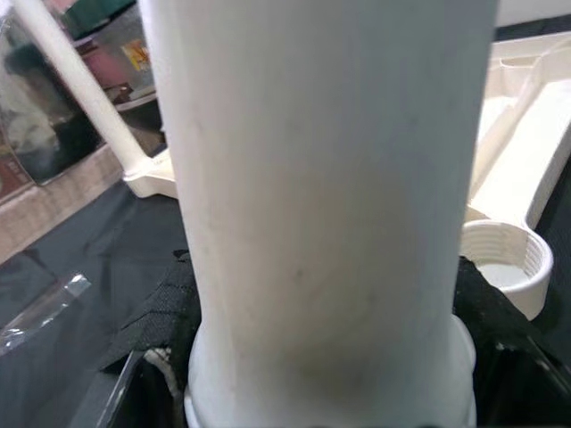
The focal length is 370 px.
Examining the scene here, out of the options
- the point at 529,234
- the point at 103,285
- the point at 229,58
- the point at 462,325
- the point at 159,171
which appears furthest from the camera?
the point at 159,171

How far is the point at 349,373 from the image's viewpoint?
0.06 m

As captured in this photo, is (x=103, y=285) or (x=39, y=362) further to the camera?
(x=103, y=285)

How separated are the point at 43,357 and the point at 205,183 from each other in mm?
377

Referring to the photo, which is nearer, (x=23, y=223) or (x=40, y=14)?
(x=40, y=14)

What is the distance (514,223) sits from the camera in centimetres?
21.5

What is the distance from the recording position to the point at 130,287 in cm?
36.8

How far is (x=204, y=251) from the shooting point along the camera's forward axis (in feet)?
0.19

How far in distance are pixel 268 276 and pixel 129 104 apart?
0.79m

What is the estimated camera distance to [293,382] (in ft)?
0.20

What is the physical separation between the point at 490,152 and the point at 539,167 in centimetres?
3.5

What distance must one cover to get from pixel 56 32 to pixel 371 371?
55.8cm

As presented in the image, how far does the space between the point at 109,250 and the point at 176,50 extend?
458 millimetres

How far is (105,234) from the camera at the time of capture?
1.613 ft

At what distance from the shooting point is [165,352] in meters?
0.06

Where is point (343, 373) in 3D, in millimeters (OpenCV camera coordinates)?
(9, 26, 60)

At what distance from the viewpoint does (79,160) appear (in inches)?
35.22

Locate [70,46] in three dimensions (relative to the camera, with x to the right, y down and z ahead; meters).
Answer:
(-0.279, -0.218, 0.466)

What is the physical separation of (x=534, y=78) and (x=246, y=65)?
1.395 feet

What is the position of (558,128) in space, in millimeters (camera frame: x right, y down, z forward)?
(225, -72, 299)

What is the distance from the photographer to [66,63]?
46.6 centimetres

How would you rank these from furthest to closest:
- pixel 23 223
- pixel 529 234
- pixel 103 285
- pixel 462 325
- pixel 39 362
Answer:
pixel 23 223, pixel 103 285, pixel 39 362, pixel 529 234, pixel 462 325
